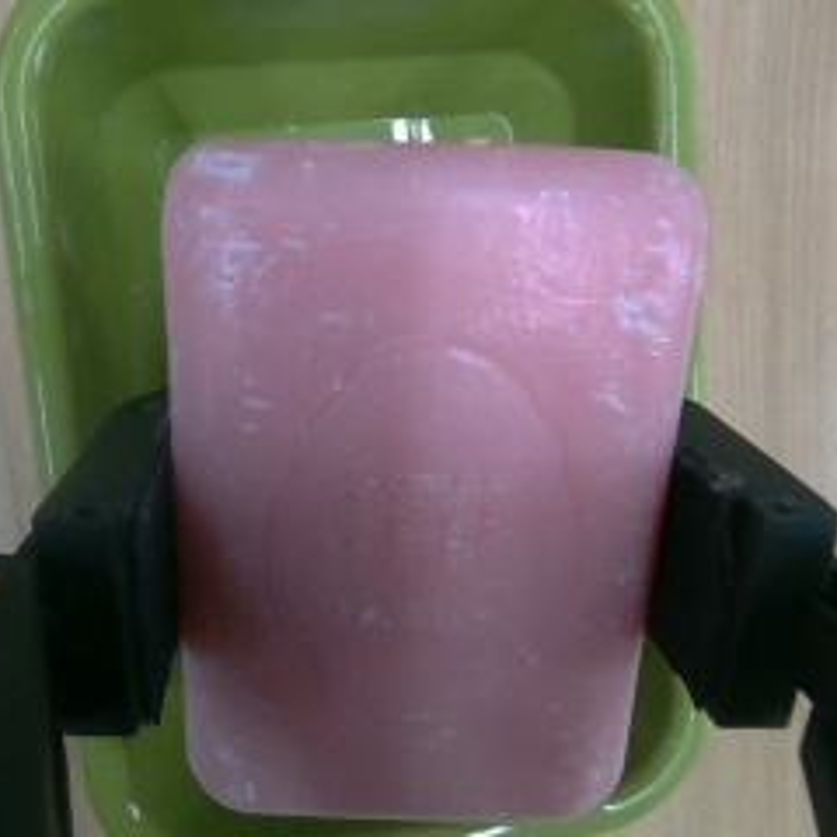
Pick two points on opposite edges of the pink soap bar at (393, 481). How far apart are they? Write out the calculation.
Physical size ≈ 4.7 cm
Opposite edges: (176, 481), (664, 481)
Size in the image = 664 − 176 = 488 px
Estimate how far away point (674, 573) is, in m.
0.077
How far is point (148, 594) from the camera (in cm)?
6.9
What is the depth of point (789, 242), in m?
0.147
